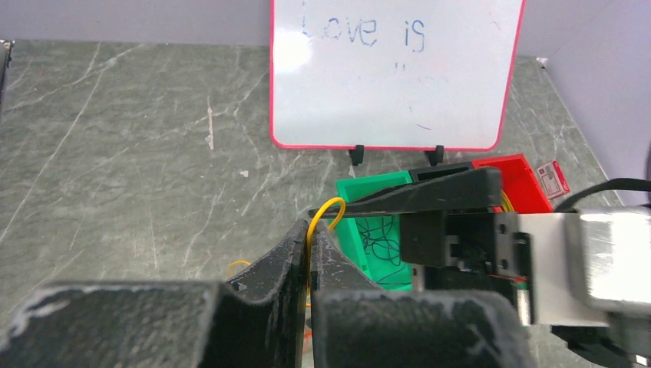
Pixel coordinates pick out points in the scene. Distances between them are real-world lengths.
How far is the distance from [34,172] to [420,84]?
1.915 ft

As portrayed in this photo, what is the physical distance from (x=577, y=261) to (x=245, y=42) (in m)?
0.624

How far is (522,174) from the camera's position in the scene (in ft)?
1.904

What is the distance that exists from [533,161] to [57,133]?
857mm

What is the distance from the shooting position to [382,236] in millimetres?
529

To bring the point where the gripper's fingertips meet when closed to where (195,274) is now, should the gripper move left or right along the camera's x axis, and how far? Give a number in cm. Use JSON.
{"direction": "left", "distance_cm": 16.7}

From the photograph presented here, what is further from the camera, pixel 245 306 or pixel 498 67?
pixel 498 67

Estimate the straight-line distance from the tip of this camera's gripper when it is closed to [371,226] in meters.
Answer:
0.393

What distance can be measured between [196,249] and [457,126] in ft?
1.551

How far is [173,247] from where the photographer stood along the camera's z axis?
1.471ft

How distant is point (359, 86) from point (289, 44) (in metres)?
0.126

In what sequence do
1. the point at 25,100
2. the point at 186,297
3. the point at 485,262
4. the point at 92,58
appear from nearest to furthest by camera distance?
the point at 186,297 → the point at 485,262 → the point at 25,100 → the point at 92,58

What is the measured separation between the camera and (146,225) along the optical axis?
0.451m

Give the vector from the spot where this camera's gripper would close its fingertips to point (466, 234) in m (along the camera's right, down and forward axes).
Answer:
(0.095, 0.013, 0.058)

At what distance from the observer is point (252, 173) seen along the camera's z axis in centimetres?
52.2

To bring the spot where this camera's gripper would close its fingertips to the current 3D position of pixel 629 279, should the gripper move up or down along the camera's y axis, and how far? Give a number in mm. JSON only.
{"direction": "down", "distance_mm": 20}

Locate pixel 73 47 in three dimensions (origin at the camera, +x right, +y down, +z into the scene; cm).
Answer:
(-41.1, -22.8, 53.6)

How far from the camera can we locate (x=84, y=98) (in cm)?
50.4

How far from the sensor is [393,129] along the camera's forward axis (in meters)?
0.565

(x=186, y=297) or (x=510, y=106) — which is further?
(x=510, y=106)

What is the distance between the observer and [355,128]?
552 mm

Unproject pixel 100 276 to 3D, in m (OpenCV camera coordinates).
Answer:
(-0.281, 0.114, 0.413)

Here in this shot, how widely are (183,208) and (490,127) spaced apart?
538 millimetres

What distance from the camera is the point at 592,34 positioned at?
0.780 metres

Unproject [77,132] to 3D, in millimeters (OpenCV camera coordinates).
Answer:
(-362, -79, 481)

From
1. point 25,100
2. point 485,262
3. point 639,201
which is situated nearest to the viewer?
point 485,262

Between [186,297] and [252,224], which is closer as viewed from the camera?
[186,297]
